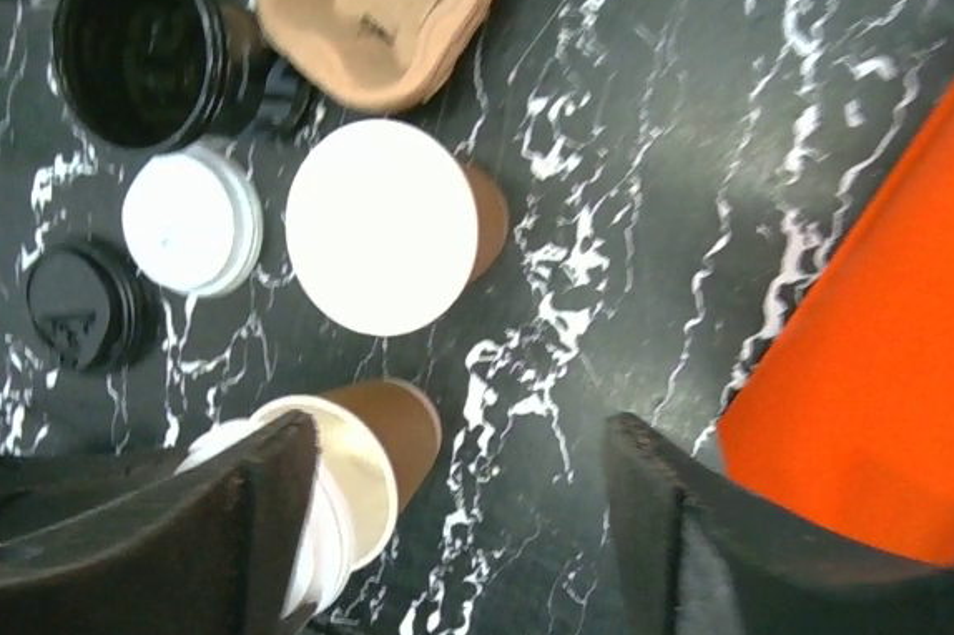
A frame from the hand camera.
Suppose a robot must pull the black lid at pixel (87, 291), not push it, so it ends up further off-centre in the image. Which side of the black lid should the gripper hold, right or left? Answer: Left
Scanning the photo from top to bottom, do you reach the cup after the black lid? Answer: No
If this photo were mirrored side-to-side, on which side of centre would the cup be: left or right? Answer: Right
